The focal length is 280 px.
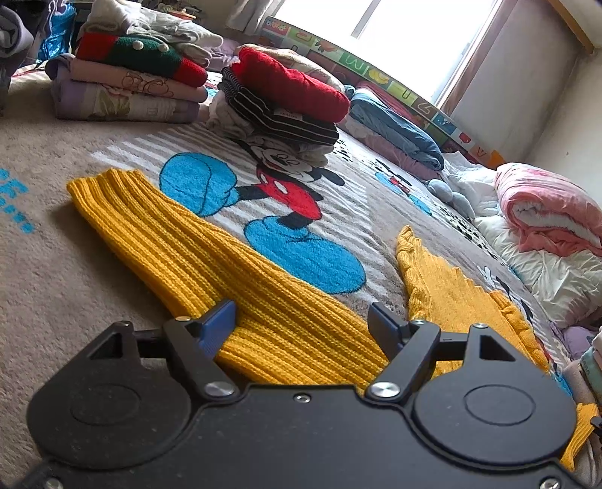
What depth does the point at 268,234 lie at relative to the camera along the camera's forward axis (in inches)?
9.05

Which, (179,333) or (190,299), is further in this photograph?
(190,299)

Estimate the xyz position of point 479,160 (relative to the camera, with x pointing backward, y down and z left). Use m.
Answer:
(-1.576, -0.557, -1.194)

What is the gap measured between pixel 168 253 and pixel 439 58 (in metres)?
2.017

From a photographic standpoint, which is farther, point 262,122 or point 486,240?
point 486,240

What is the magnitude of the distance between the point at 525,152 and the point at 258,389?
2312mm

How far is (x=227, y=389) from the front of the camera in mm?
60

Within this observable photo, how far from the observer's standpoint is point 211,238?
161 mm

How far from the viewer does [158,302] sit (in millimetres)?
129

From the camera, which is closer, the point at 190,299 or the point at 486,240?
the point at 190,299

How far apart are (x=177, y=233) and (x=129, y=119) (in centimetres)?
23.7

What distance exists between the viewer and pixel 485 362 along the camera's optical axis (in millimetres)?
63

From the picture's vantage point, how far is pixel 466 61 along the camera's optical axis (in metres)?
1.316

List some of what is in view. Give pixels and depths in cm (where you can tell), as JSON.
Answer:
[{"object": "rolled pink quilt", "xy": [546, 211]}, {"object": "Mickey Mouse blanket", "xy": [286, 211], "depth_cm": 28.0}, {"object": "yellow sweater", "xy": [452, 297], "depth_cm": 30.5}]

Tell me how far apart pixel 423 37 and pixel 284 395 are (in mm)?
2050

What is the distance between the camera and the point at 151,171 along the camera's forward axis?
21.6 centimetres

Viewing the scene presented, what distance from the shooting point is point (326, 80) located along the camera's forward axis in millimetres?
1187

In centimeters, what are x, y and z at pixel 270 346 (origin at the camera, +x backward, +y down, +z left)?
(-13.7, 5.4, 1.7)
